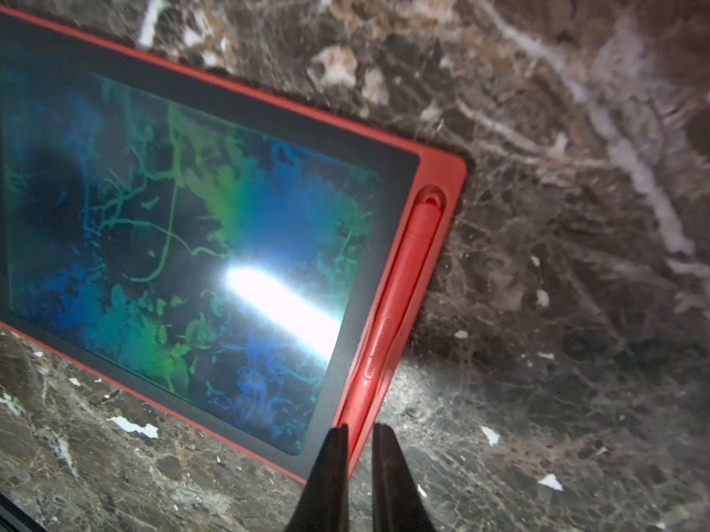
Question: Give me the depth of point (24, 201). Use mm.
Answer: 141 millimeters

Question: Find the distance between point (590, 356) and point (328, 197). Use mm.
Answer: 104 millimeters

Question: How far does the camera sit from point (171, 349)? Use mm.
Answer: 139 millimeters

